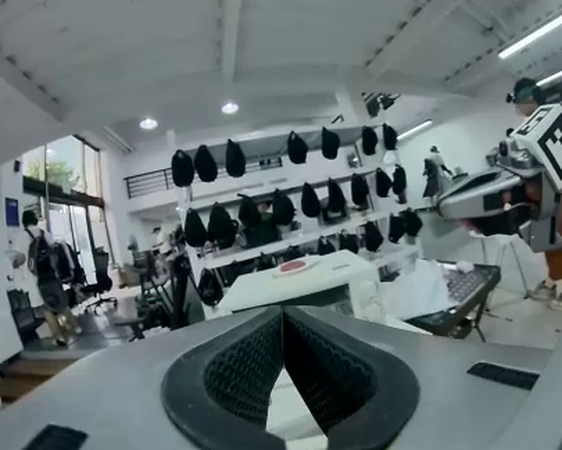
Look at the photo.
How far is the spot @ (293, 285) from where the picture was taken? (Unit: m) 0.56 metres
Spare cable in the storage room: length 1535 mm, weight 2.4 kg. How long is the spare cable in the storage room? The spare cable is 1535 mm long.
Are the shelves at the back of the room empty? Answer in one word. No
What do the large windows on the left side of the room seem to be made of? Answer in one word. Glass
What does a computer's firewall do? Filters network traffic
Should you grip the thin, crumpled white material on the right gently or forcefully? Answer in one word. Gently
